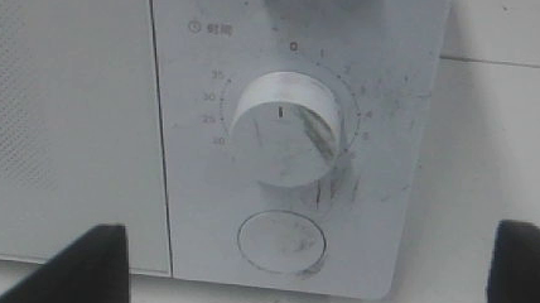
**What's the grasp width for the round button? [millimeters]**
The round button has a width of 35 mm.

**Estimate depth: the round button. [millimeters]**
Looking through the camera, the round button is about 256 mm away.

